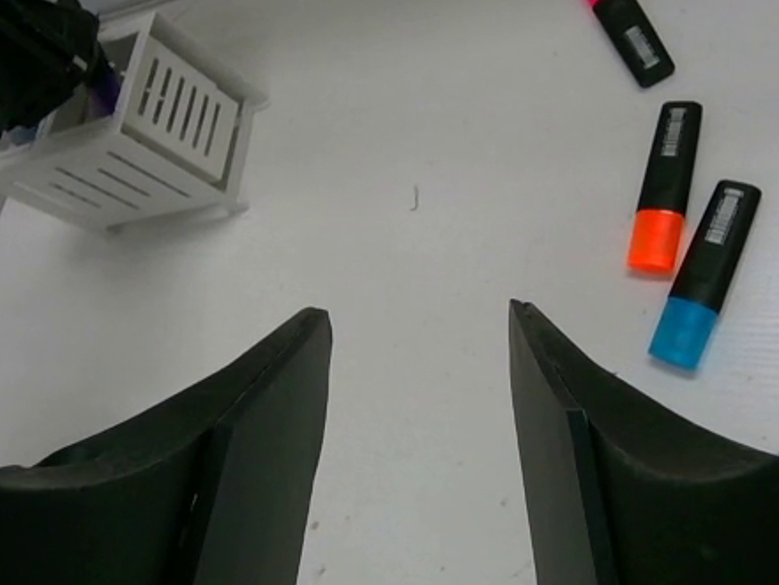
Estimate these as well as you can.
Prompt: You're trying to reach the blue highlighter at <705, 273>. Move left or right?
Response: right

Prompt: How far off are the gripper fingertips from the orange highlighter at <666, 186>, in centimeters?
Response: 27.9 centimeters

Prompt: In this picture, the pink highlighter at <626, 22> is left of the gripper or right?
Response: right

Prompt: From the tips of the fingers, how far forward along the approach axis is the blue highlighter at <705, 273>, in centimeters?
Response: 13.3 centimeters

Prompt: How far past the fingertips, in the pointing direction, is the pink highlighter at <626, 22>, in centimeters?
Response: 30.7 centimeters

